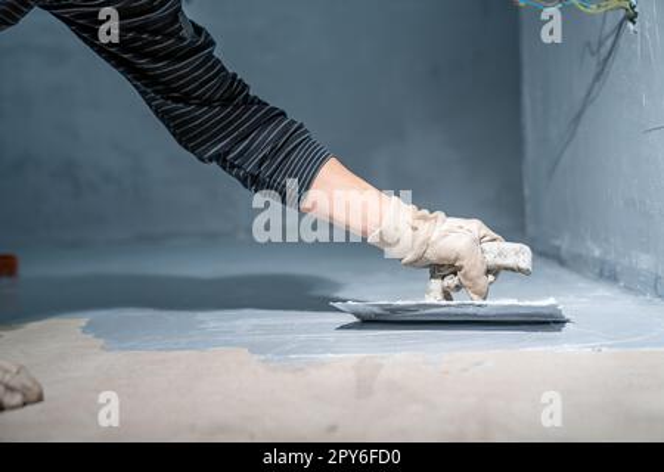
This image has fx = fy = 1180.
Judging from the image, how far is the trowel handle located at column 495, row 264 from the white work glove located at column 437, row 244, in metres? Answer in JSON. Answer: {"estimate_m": 0.08}
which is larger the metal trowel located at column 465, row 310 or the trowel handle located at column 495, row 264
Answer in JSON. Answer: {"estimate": "metal trowel"}
